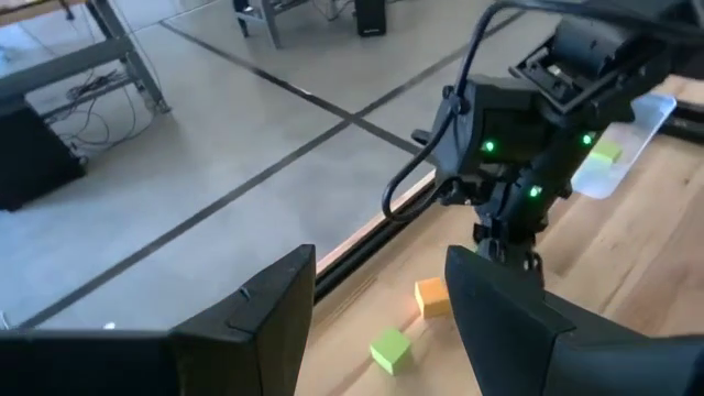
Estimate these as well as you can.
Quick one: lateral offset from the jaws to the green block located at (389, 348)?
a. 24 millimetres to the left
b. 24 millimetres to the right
b. 24 millimetres to the right
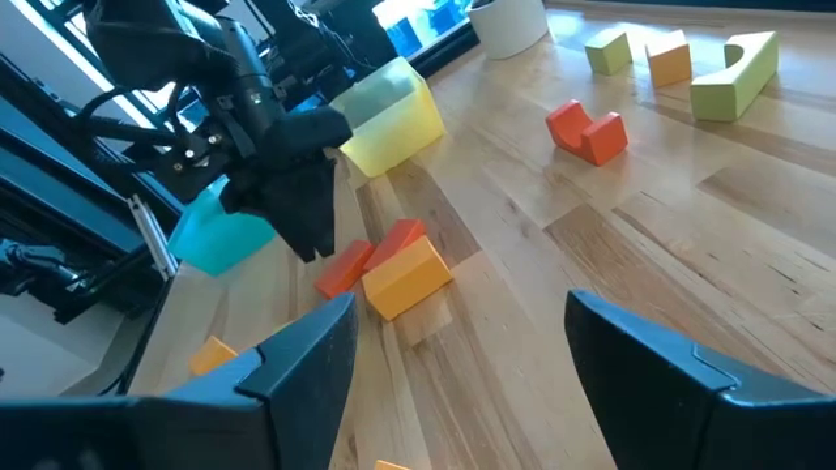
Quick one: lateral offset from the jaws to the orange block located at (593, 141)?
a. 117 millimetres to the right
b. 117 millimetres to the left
a. 117 millimetres to the right
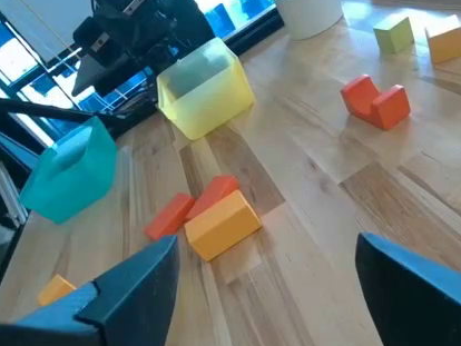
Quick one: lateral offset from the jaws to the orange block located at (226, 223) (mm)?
20 millimetres to the left
